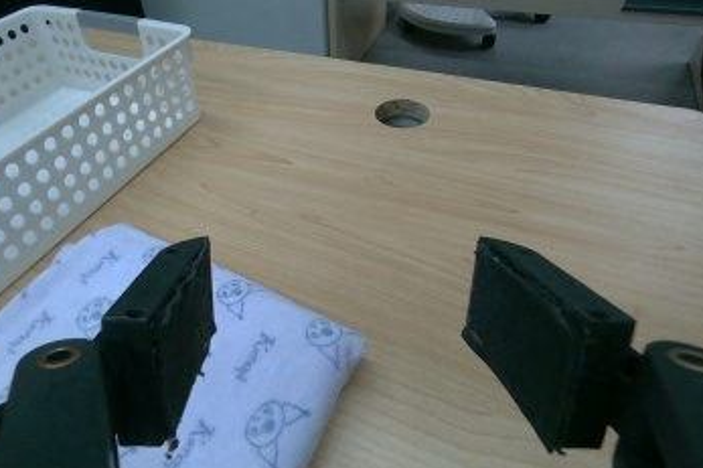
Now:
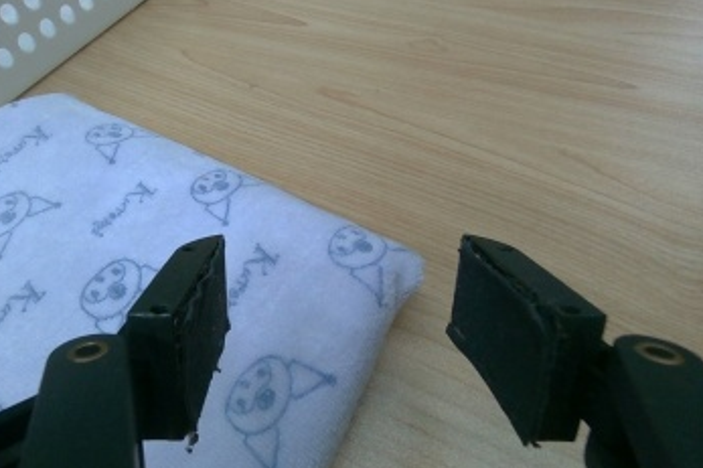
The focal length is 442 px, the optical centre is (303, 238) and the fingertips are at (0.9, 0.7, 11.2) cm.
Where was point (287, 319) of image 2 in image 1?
[281, 378]
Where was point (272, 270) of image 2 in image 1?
[271, 348]
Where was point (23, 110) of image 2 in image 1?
[100, 239]
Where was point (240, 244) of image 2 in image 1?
[251, 331]
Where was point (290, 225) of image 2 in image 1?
[282, 319]
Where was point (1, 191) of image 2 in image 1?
[90, 297]
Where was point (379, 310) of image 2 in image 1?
[337, 372]
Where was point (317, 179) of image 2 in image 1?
[300, 283]
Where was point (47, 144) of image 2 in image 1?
[118, 263]
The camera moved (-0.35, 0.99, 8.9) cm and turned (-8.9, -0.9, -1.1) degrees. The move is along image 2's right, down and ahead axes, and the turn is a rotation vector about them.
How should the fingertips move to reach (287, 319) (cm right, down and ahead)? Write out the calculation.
Same point in image 1: (281, 378)
Lens distortion: small, but the parallax is too slight for a reliable depth
Depth ≈ 12.4 cm
Right of the camera = (x - centre x) · depth / focal length = (287 - 303) · 12.4 / 442 = -0.4 cm
Down from the camera = (y - centre y) · depth / focal length = (319 - 238) · 12.4 / 442 = 2.3 cm
Offset = (right, down, depth) - fingertips = (-0.4, 2.3, 12.4) - (0.9, 0.7, 11.2) = (-1.3, 1.6, 1.2) cm
If I closed now, would that point be between the fingertips? no
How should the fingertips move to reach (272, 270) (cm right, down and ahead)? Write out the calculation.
Same point in image 1: (271, 348)
Lens distortion: small
With the camera's turn undone = (271, 348) rotated by (8.9, 0.9, 1.1) degrees = (277, 277)
Disparity in y = 277 - 270 = 7 px, too small to triangulate
Depth ≈ 13.4 cm
Right of the camera = (x - centre x) · depth / focal length = (272 - 303) · 13.4 / 442 = -0.9 cm
Down from the camera = (y - centre y) · depth / focal length = (270 - 238) · 13.4 / 442 = 1.0 cm
Offset = (right, down, depth) - fingertips = (-0.9, 1.0, 13.4) - (0.9, 0.7, 11.2) = (-1.8, 0.3, 2.2) cm
If I closed now, would that point be between the fingertips? no
